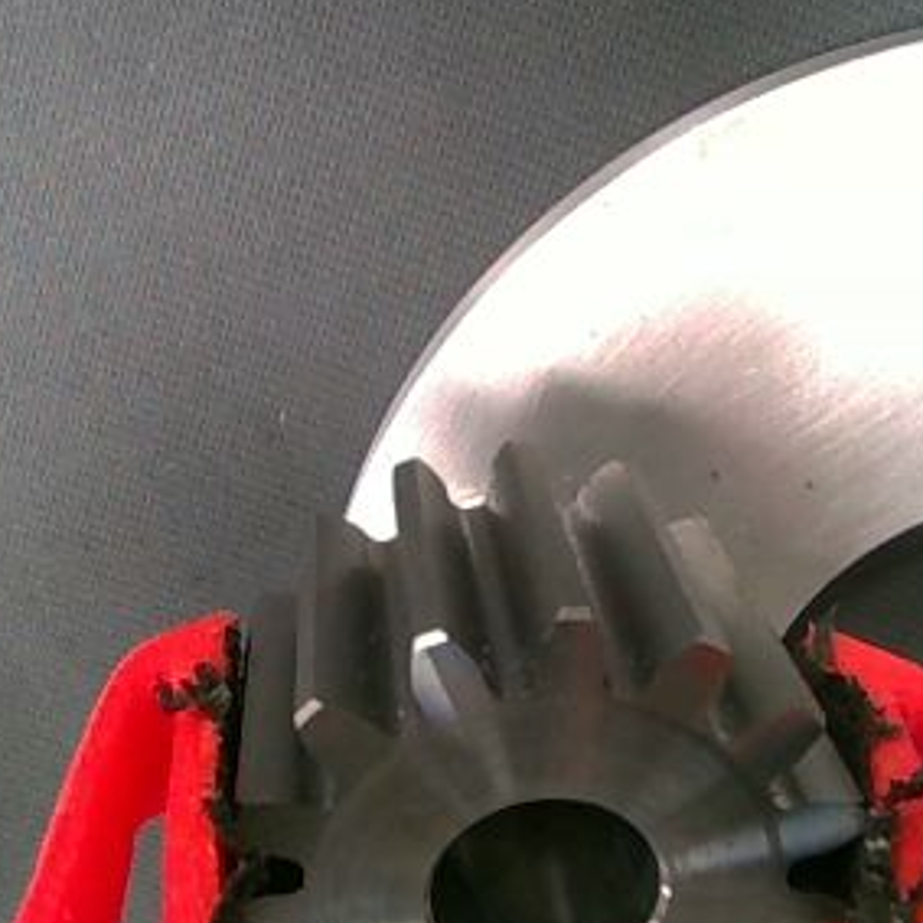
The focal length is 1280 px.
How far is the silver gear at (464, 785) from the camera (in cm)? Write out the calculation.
Actual size: about 3.8 cm
Edges: (236, 791), (849, 777)
Size in pixels = sqrt((849 - 236)^2 + (791 - 777)^2) = 613 px
Depth = focal length * actual size / size in pixels = 1280 * 3.8 / 613 = 7.9 cm
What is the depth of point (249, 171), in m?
0.119
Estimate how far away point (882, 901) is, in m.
0.076
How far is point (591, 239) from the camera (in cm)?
11.2
